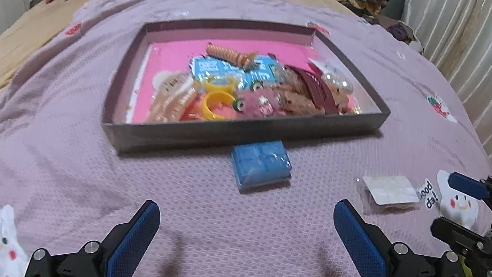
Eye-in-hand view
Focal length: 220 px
Estimate the small blue box at 263,163's real width, not how big it looks in the image. Round it. Tell me briefly.
Answer: Looks like 4 cm.
What is the depth value of the small blue box at 263,163? Round it. Tell me briefly.
Answer: Roughly 17 cm.
